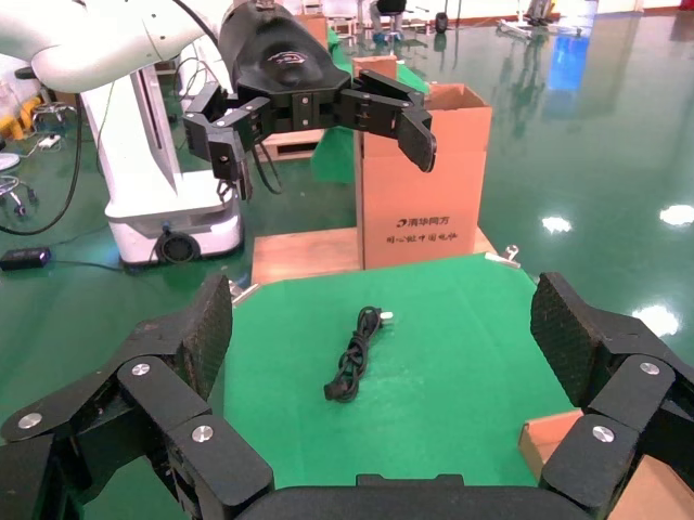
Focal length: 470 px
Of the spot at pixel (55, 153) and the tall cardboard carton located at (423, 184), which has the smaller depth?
The tall cardboard carton located at (423, 184), I think.

